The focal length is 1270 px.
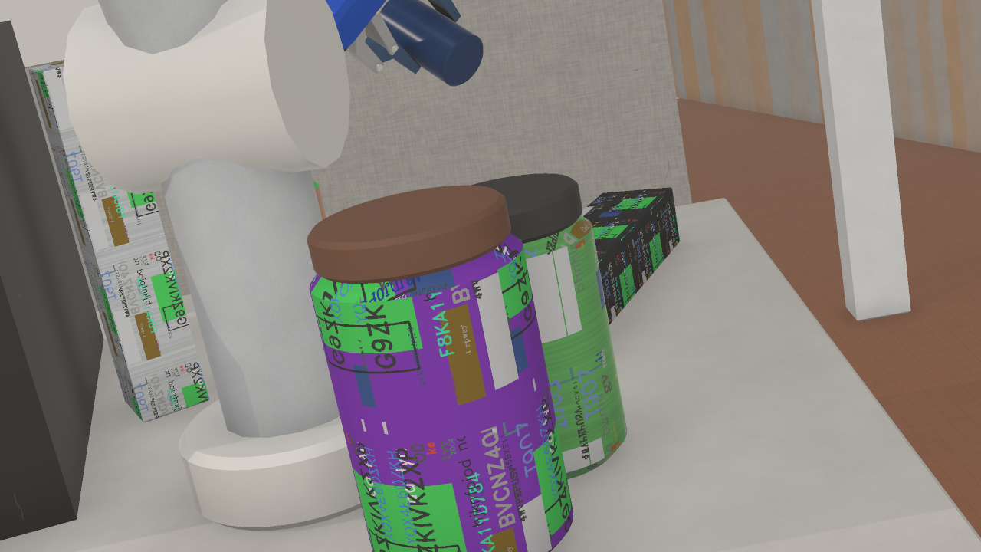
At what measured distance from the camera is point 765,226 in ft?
10.680

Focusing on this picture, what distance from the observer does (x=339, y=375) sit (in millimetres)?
455

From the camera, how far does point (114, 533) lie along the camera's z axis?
0.570 metres

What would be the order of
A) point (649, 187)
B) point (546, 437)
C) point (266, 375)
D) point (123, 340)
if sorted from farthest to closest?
point (649, 187) > point (123, 340) > point (266, 375) > point (546, 437)

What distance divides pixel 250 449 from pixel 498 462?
139 mm

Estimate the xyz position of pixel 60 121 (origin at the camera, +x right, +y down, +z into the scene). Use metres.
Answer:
(-0.221, -0.079, 0.652)

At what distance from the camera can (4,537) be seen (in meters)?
0.587

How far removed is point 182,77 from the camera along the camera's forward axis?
0.497 metres

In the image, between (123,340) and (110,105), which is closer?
(110,105)

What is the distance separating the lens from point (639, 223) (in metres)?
0.764

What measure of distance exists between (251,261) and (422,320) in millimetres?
125

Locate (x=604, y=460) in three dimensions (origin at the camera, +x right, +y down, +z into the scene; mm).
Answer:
(48, 78, 541)

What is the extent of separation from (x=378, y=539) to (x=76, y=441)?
0.244 m

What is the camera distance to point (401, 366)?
437 millimetres

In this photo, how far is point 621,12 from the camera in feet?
3.930

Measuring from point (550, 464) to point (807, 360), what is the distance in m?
0.193

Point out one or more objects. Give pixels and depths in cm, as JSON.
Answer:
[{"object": "jar", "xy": [440, 373], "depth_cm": 43.7}]

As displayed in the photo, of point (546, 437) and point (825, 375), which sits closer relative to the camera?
point (546, 437)
